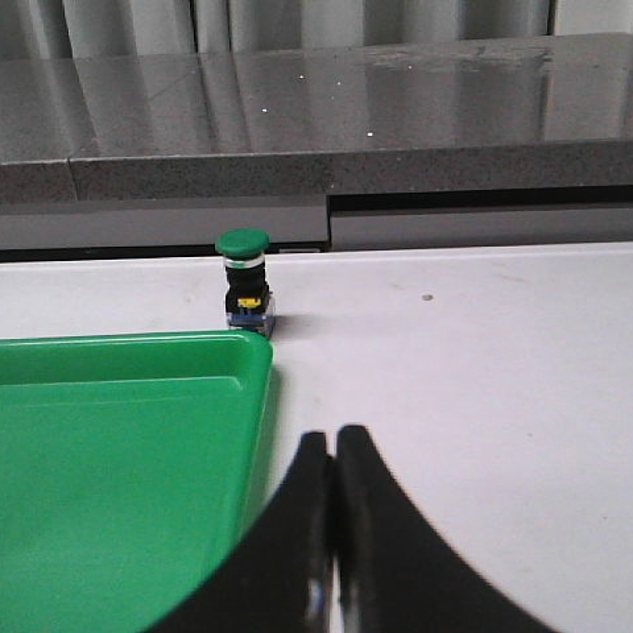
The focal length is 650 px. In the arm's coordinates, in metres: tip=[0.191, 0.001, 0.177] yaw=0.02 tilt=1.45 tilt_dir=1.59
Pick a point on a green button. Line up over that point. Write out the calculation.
Green button: at (243, 277)
Where the gripper would land: below the picture
Gap right in the picture ≈ -0.071 m
Gap up in the picture ≈ 0.324 m
Picture right, in the arm's axes = (cos(yaw), sin(yaw)) = (cos(0.02), sin(0.02)) = (1.000, 0.020)
Picture up, in the arm's axes = (-sin(yaw), cos(yaw)) = (-0.020, 1.000)
Move = gap right × picture right + gap up × picture up = -0.071 × (1.000, 0.020) + 0.324 × (-0.020, 1.000) = (-0.077, 0.323) m
Target = tip + move = (0.191, 0.001) + (-0.077, 0.323) = (0.114, 0.324) m
Length of the move = √((-0.077)² + 0.323²) = 0.332 m
Lined up already (within 0.02 m)? 0.332 ≥ 0.02, so no
